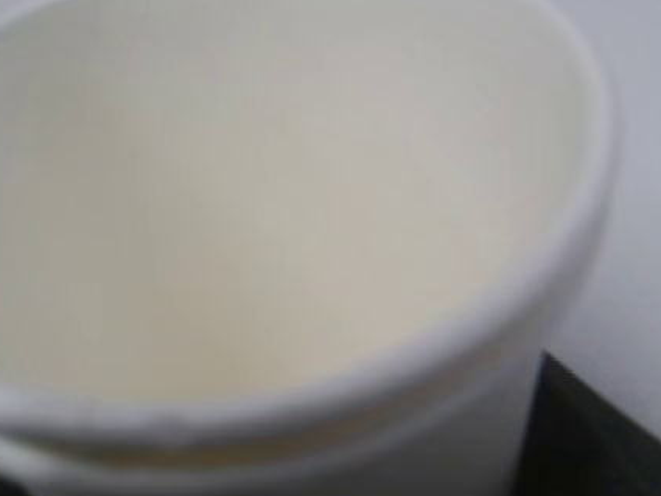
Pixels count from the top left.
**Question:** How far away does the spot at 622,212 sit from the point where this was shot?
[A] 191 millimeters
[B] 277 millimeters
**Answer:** A

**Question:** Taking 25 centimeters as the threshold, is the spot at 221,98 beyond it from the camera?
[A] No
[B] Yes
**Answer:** A

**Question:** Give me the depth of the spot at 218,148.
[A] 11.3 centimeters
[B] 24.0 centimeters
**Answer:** A

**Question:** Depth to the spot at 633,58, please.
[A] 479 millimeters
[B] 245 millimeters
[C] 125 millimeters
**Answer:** B

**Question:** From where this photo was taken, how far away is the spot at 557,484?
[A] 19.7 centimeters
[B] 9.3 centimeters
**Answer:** B

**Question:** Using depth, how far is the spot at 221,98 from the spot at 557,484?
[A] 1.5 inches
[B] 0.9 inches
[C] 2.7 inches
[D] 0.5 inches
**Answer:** C

